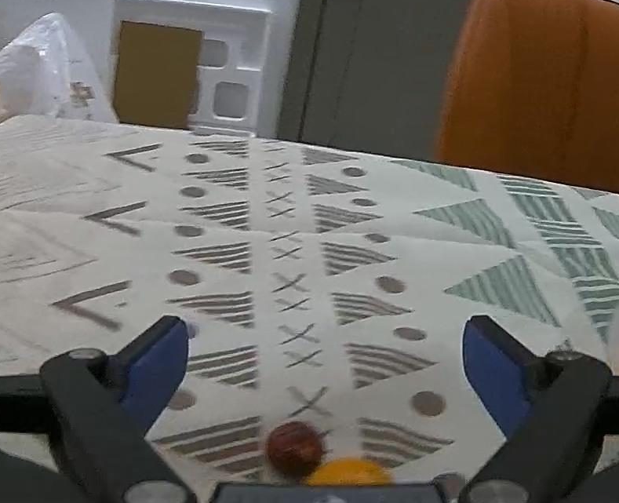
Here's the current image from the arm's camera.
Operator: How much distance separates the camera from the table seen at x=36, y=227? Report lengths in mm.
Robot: 348 millimeters.
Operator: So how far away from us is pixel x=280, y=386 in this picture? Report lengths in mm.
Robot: 276 millimeters.
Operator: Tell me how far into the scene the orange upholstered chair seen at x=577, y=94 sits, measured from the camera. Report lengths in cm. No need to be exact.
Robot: 74 centimeters.
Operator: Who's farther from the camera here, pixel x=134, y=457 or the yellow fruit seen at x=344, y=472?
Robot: The yellow fruit seen at x=344, y=472.
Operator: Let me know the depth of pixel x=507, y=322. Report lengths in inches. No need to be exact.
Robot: 14 inches.
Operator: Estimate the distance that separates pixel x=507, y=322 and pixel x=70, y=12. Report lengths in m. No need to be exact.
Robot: 1.61 meters.
